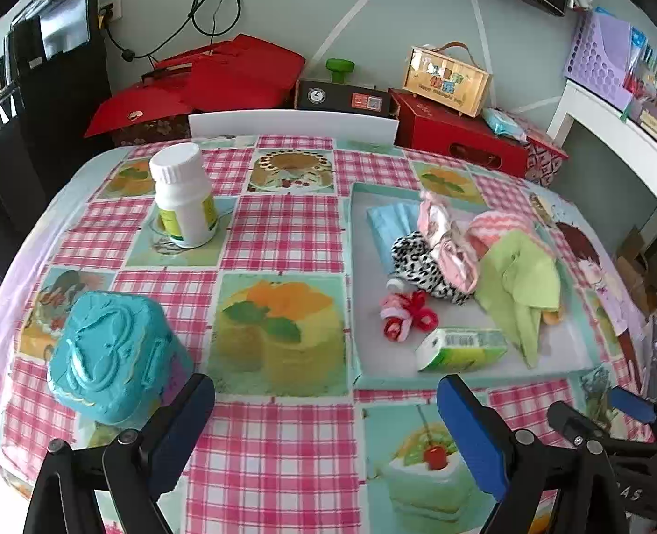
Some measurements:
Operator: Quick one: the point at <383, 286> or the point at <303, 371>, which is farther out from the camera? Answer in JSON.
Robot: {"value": "point at <383, 286>"}
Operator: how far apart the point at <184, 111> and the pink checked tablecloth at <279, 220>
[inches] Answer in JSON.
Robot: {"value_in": 14.9}
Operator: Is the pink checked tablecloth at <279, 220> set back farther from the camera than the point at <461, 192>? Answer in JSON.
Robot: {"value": false}
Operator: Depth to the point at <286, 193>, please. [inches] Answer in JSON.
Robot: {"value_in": 13.7}
